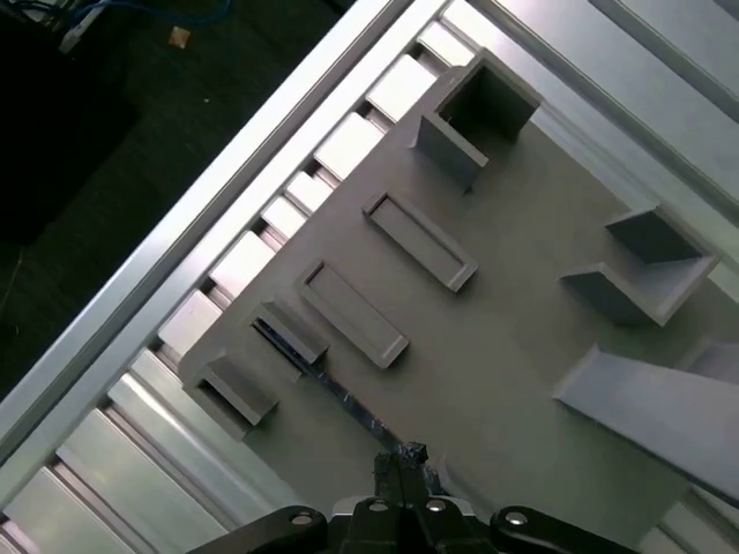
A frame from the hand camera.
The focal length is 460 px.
Sanity check: how long is the grey moulded tray at [401, 222] really? [cm] Reply in plain English. Answer: 5.6 centimetres.
is the grey moulded tray at [401, 222] thinner than 3 centimetres across
Write 1 for yes and 0 for no. Answer: 1
Depth reading at the grey moulded tray at [401, 222]? [cm] Reply in plain English. Answer: I'd estimate 21.0 centimetres.
